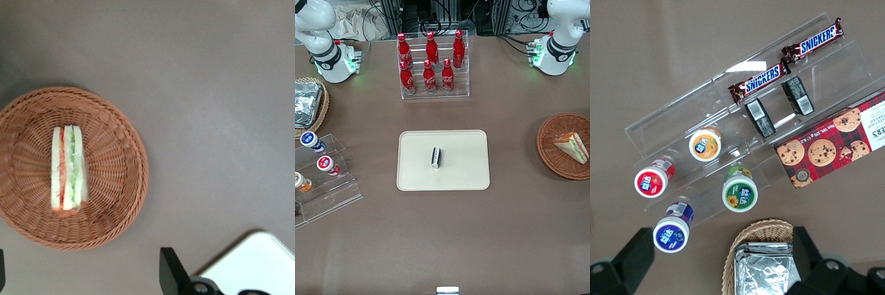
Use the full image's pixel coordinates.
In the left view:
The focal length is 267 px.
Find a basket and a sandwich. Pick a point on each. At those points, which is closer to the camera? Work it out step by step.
Basket: pixel (120, 221), depth ≈ 47.8 cm
Sandwich: pixel (67, 169), depth ≈ 41.8 cm
Comparison: 41.8 < 47.8
Answer: sandwich
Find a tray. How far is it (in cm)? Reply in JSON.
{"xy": [278, 269], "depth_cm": 52.5}
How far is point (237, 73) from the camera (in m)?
0.445
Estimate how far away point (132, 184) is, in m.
0.474
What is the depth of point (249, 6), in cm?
42.0
